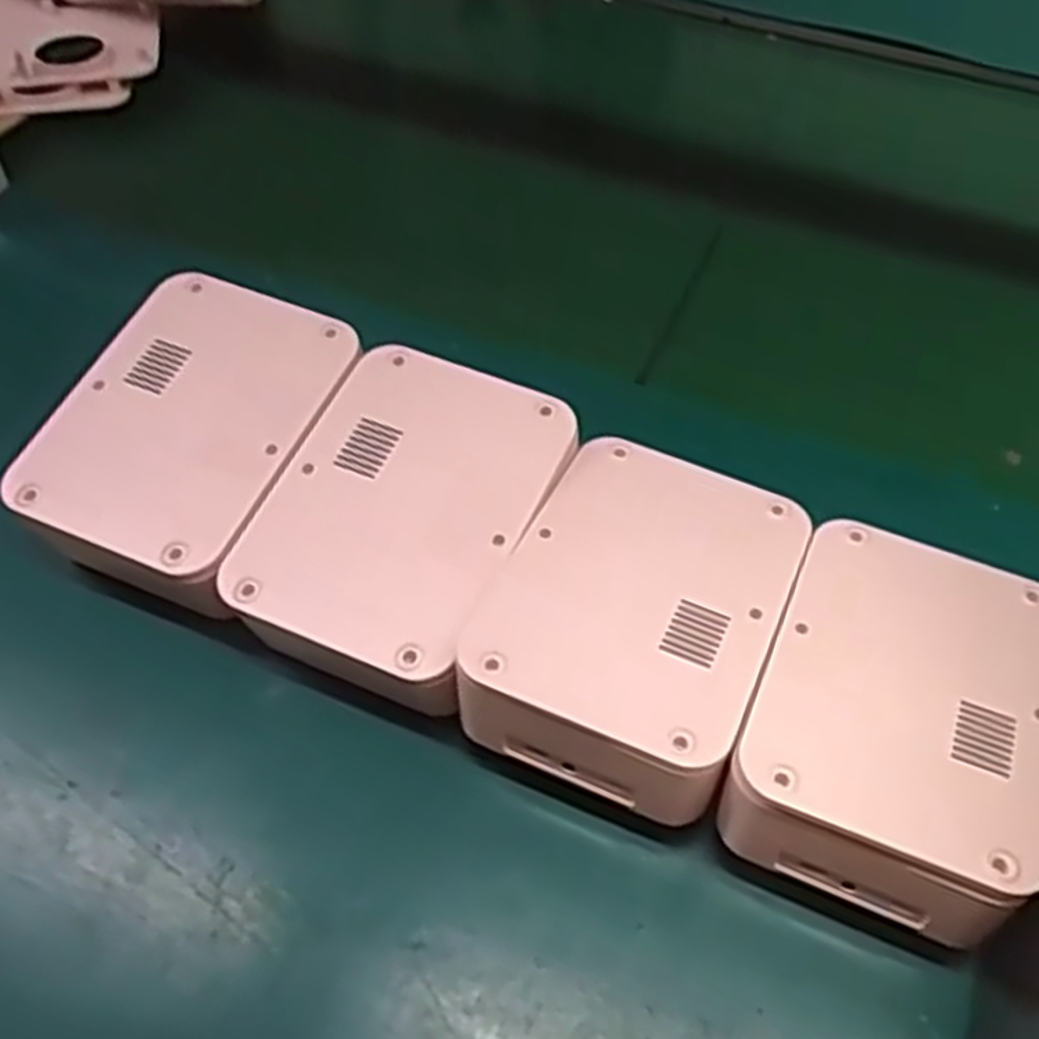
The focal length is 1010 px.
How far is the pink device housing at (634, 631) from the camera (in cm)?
37.7
